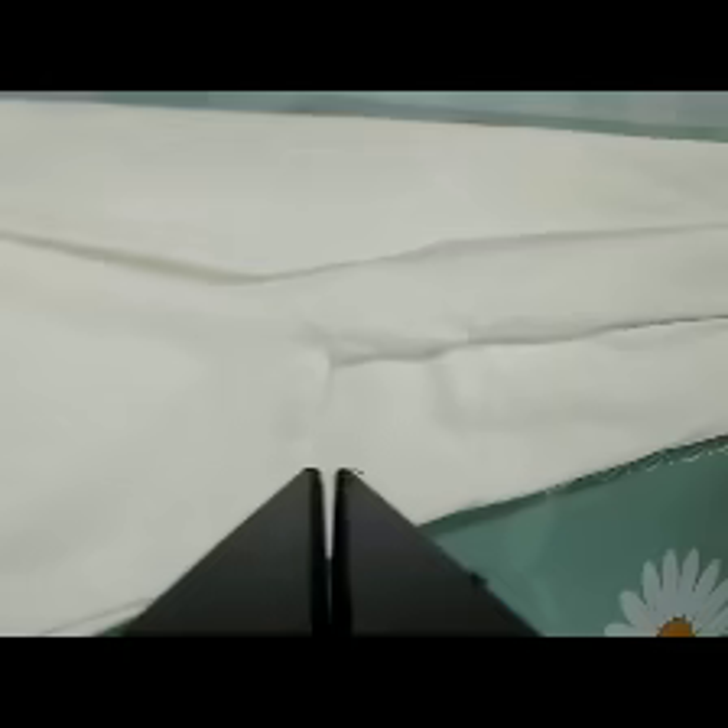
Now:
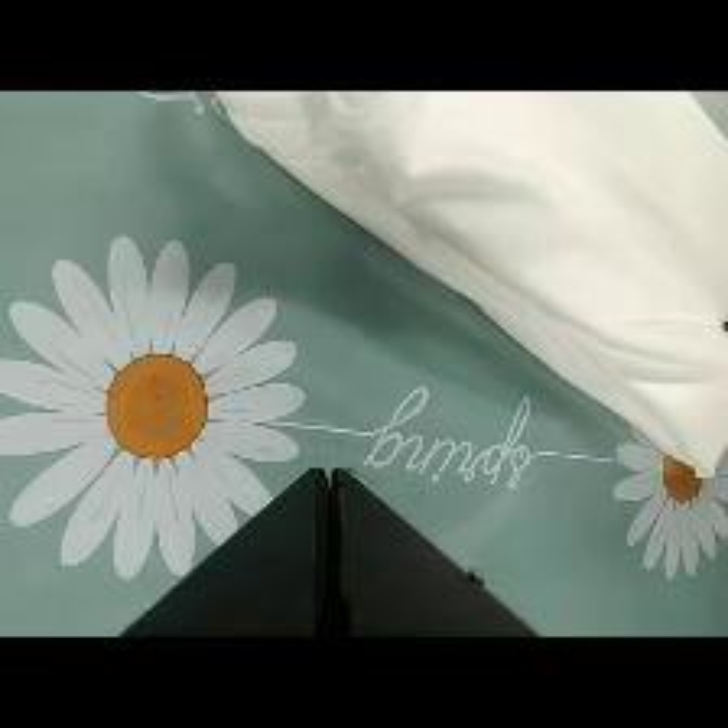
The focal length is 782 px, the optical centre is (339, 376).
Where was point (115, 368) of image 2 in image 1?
out of view
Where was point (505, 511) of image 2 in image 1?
out of view
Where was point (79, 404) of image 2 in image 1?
out of view
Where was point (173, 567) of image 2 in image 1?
out of view
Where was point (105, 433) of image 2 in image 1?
out of view
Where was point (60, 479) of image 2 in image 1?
out of view
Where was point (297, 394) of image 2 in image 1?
out of view
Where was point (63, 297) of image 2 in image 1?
out of view
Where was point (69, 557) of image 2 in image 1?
out of view
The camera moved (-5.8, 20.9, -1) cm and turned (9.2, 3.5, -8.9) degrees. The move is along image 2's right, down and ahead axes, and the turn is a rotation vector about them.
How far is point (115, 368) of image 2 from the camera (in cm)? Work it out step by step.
In image 1: out of view, so can't triangulate
Depth by eye ≈ 27.1 cm
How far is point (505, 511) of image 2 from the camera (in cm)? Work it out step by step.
In image 1: out of view, so can't triangulate
Depth by eye ≈ 37.1 cm
